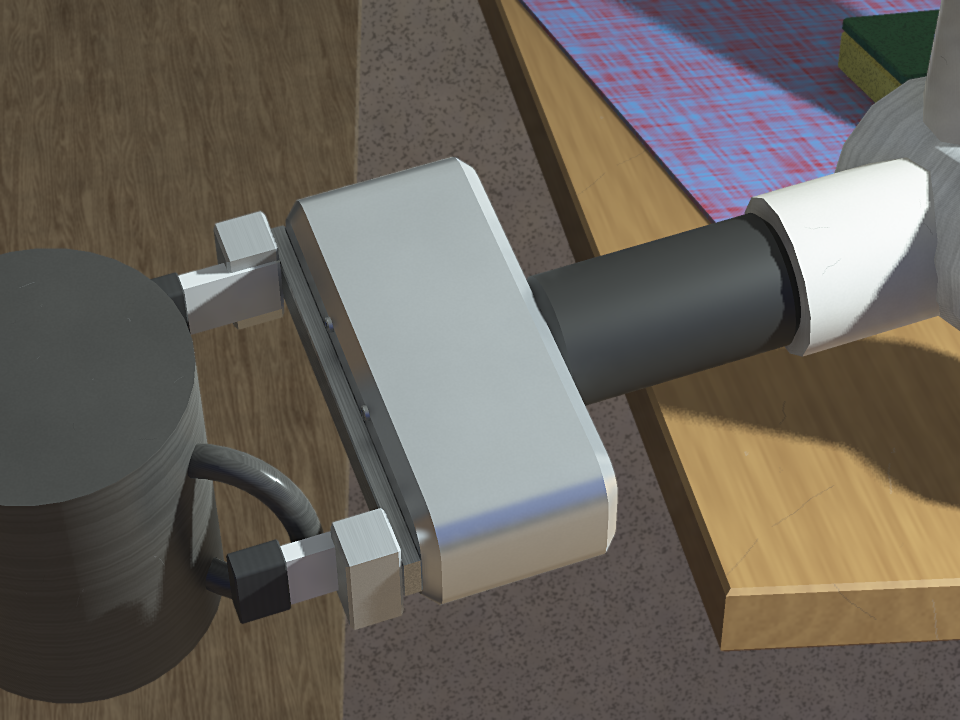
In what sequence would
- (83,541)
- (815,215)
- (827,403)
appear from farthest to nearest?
(827,403)
(815,215)
(83,541)

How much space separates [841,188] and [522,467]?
0.140m

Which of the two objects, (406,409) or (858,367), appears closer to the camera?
(406,409)

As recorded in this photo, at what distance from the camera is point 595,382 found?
859 millimetres

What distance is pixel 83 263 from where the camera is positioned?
824 mm

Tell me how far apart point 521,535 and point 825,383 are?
0.360m

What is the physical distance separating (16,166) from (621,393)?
2655 mm

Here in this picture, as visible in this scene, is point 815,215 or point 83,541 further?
point 815,215

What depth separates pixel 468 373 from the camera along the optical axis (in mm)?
838

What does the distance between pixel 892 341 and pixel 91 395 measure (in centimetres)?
47.9

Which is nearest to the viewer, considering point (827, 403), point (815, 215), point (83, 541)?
point (83, 541)

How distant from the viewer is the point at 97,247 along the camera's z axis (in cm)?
327.5

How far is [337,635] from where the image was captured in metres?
2.631

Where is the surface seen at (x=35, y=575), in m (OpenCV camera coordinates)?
(-0.123, 0.060, 0.804)

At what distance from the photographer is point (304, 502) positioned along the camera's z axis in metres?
0.818

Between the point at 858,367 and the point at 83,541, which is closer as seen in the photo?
the point at 83,541

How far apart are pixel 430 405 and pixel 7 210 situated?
2576 mm

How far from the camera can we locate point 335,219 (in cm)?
87.2

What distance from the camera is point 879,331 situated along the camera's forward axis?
88.8 cm

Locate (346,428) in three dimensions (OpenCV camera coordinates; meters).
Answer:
(-0.039, 0.020, 0.845)

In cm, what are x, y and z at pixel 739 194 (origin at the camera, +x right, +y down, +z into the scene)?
(11.6, -7.4, 129.5)

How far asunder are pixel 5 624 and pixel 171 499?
65mm

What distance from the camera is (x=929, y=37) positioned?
139.4cm
